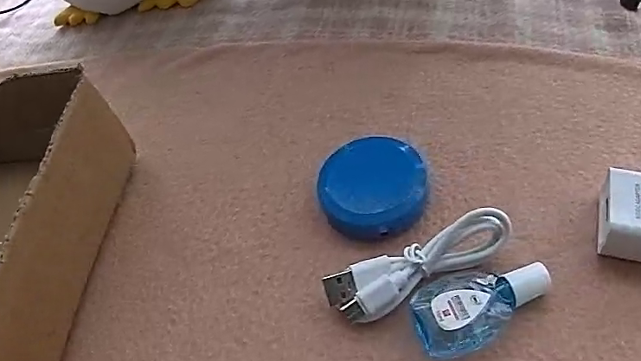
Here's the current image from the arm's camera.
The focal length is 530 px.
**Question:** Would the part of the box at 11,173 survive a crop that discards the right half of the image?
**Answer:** yes

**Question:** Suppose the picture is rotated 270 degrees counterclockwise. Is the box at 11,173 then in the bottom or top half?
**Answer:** top

